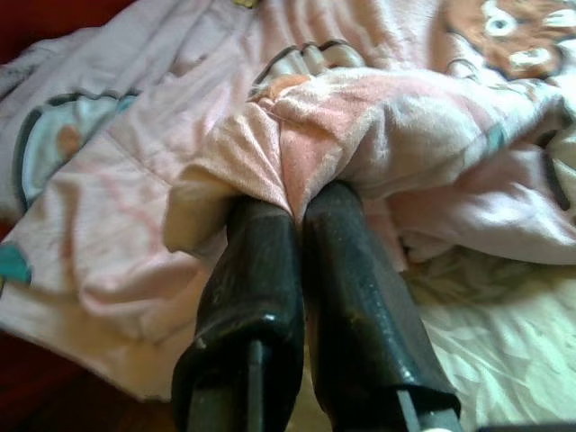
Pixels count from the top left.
Prompt: In this picture, how far from the camera is the spot at pixel (x=27, y=130)? Reply in plain English.
Response: The spot at pixel (x=27, y=130) appears at a camera distance of 40.2 centimetres.

Prompt: How far from the camera would you say the spot at pixel (x=78, y=163) is? Reply in plain English.
Response: From the viewpoint of this photo, the spot at pixel (x=78, y=163) is 39.9 centimetres away.

Prompt: is the spot at pixel (x=219, y=369) behind the spot at pixel (x=557, y=187) depth-wise
Response: No.

Prompt: Depth check: which is nearer the camera, the spot at pixel (x=354, y=43) or the spot at pixel (x=175, y=149)? Reply in plain English.
Response: Of the spot at pixel (x=354, y=43) and the spot at pixel (x=175, y=149), the shallower in depth is the spot at pixel (x=175, y=149).

